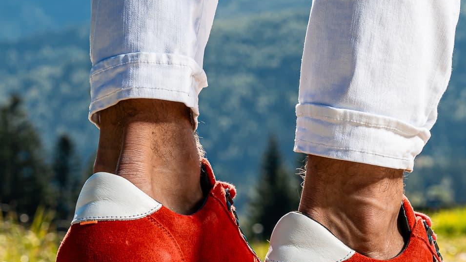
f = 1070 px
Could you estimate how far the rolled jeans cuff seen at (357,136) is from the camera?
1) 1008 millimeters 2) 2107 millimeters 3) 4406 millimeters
1
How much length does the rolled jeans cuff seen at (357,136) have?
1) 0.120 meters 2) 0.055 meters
1
